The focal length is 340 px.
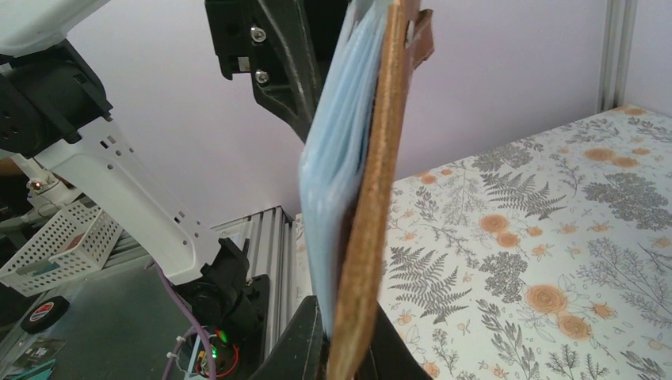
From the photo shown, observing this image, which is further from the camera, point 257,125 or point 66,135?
point 257,125

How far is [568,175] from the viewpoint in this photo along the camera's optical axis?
55.6cm

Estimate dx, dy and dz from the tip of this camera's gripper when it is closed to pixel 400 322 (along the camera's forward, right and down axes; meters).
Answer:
(0.342, 0.079, 0.133)

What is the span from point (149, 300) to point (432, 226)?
532 millimetres

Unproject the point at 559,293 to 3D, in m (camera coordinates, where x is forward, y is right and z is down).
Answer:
(0.400, 0.263, 0.119)

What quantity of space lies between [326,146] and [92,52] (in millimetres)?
684

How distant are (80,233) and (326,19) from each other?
1.087 meters

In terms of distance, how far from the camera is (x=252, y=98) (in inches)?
24.89

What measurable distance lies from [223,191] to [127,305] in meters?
0.282

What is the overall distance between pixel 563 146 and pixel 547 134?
56 millimetres

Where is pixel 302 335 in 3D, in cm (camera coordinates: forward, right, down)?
(6.8, -0.7, 2.9)

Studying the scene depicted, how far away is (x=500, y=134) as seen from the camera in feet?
2.355

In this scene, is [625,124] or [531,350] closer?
[531,350]

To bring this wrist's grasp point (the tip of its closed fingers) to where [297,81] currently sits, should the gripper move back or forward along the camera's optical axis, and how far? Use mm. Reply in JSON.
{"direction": "forward", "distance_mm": 24}

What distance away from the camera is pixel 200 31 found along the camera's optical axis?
0.565 meters

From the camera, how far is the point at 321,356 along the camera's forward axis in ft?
0.222

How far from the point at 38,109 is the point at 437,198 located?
551 millimetres

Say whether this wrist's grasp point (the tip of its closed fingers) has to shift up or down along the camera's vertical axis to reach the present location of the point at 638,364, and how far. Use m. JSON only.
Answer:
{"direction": "down", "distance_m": 0.129}

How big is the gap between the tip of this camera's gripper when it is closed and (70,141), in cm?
32.6

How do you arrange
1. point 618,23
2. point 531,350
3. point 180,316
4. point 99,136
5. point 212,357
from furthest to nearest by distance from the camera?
point 618,23 → point 180,316 → point 212,357 → point 531,350 → point 99,136

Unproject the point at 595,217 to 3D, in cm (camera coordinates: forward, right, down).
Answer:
(47.2, 36.1, 3.4)

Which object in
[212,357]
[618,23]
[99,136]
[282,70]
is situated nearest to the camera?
[282,70]

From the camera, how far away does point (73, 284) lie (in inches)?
29.93

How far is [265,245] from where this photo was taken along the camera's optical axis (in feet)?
2.180

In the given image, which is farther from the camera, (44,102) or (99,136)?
(99,136)

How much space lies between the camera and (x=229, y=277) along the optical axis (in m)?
0.420

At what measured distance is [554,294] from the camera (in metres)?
0.401
